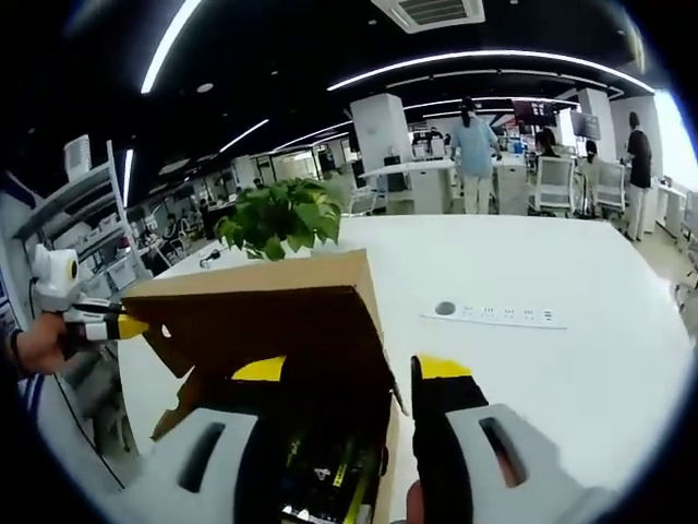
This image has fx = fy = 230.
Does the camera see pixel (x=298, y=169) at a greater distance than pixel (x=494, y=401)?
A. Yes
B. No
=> A
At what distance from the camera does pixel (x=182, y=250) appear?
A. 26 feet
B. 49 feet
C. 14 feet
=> C
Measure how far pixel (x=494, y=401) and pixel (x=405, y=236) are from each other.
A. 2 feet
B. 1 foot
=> A
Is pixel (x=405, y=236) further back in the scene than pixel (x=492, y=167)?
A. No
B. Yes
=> A
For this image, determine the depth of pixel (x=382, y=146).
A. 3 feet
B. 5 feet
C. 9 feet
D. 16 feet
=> D
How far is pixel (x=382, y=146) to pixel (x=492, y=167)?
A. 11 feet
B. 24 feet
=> A
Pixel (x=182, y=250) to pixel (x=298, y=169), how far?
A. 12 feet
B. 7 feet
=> A
